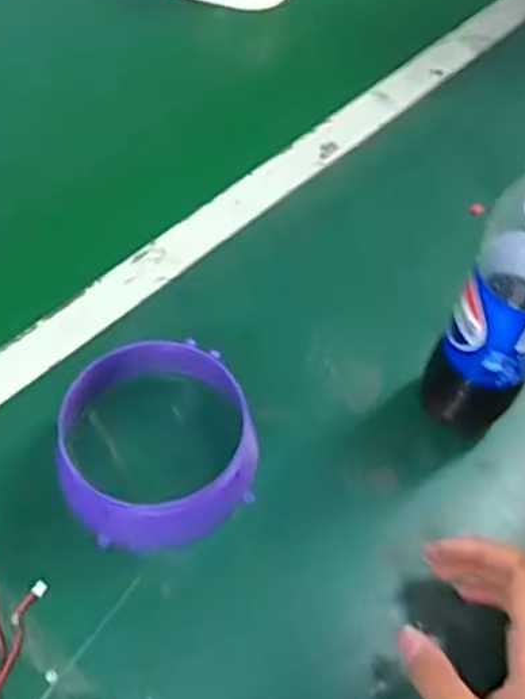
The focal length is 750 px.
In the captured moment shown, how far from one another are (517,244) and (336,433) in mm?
172

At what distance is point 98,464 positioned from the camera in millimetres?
489

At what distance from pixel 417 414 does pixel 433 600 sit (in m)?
0.128

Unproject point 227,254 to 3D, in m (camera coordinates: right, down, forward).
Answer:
(-0.028, -0.074, 0.593)

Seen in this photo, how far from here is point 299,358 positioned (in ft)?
1.813

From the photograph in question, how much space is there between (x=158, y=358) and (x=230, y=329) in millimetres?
93

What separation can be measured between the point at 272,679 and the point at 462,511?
0.166 m

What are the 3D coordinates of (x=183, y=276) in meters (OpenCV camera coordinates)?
(-0.061, -0.055, 0.577)

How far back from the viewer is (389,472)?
1.676ft

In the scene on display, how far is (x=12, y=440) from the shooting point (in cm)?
49.0

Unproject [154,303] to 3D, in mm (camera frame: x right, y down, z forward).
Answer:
(-81, -34, 561)

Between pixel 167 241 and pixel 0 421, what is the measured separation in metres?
0.193

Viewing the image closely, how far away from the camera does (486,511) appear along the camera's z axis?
0.499 meters

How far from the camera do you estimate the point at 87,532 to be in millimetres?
458

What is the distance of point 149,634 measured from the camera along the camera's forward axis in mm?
430

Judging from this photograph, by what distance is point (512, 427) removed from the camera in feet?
1.735

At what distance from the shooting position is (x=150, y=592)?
0.441m
